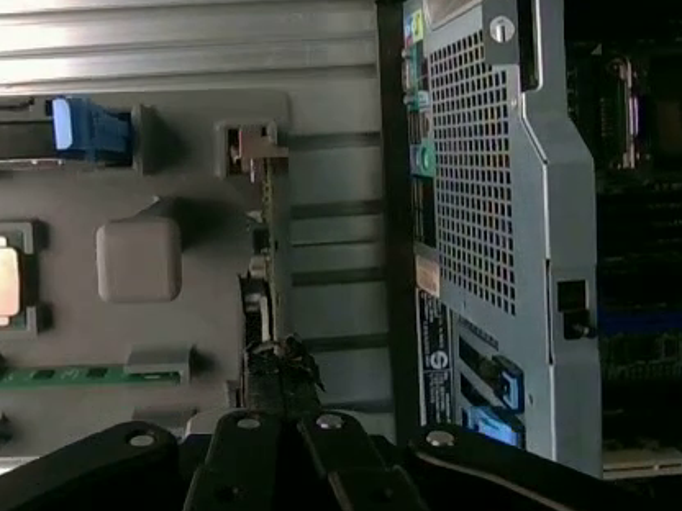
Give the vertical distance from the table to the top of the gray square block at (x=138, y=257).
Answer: It reaches 0.145 meters.
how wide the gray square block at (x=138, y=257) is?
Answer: It measures about 0.030 meters.
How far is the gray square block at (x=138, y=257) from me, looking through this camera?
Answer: It's about 0.231 meters away.
